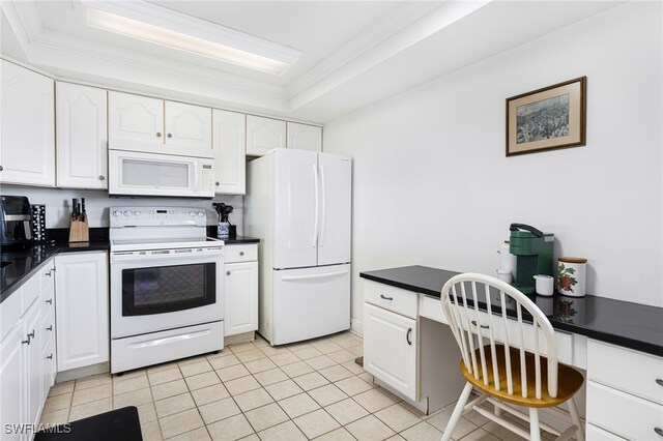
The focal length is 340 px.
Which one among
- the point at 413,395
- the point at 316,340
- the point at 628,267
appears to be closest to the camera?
the point at 628,267

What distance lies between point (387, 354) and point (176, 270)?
176 cm

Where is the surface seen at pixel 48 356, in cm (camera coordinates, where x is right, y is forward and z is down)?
(-176, 210, 85)

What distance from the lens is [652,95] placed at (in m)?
1.58

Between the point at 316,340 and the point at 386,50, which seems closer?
the point at 386,50

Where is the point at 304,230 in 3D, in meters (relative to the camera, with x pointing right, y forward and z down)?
(-0.26, 3.16, 0.09)

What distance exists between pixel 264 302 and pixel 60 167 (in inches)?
78.8

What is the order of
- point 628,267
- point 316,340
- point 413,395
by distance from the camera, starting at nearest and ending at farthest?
point 628,267, point 413,395, point 316,340

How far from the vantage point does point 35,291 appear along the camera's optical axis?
1.76 meters

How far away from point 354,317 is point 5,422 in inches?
106

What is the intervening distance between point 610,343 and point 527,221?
3.19ft

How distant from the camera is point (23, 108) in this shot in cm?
238

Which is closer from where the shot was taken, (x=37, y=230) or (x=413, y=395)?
(x=413, y=395)

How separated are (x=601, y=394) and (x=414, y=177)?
1868mm

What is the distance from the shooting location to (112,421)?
5.17 feet

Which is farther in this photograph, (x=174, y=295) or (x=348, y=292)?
(x=348, y=292)

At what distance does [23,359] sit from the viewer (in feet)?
4.90

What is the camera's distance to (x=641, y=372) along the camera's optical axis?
113cm

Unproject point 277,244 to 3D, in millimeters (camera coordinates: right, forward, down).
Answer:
(-490, 3045, 219)

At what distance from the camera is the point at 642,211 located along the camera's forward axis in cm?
161

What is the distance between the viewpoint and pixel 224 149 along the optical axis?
3352mm

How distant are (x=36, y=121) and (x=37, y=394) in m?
1.88

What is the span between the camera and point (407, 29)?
2.13 m
